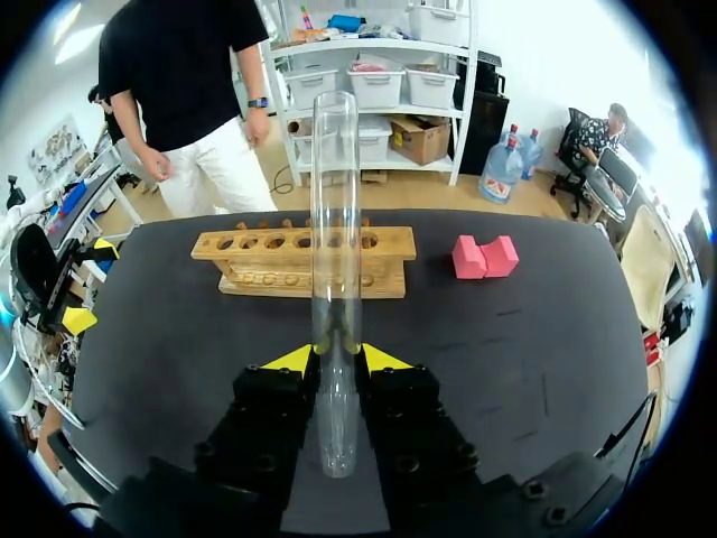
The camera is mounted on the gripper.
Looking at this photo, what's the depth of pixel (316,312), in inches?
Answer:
3.9 inches
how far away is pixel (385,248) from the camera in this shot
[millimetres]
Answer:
211 millimetres
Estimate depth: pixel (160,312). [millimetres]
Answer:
281 millimetres
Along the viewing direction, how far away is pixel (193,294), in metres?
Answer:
0.298 metres
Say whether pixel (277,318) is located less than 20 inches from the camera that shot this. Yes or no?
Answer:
yes
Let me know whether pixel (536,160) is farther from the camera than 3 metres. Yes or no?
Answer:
no
